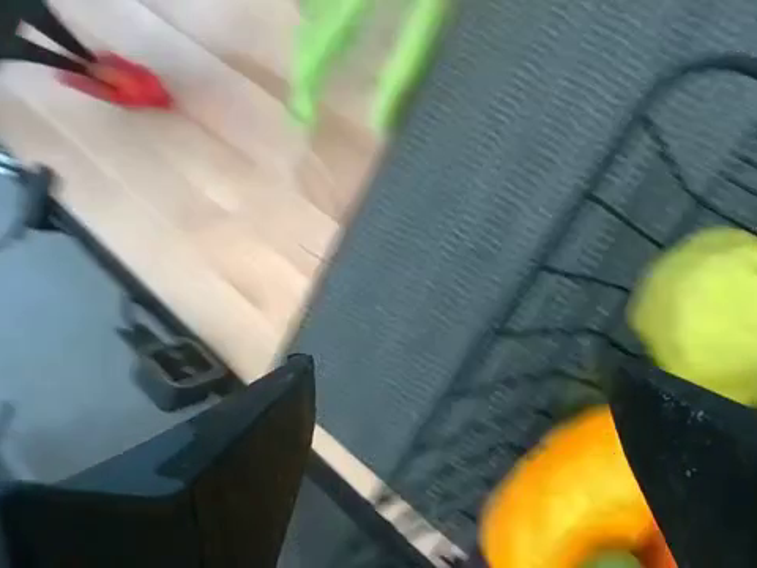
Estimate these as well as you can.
(1) With respect to the green citrus at (734, 316), does a rightward slide of the gripper in the camera image move it away from it or toward it?
Solution: toward it
(2) Would the horizontal pixel coordinate of the centre be larger than that of the green citrus at (734, 316)?
Solution: no
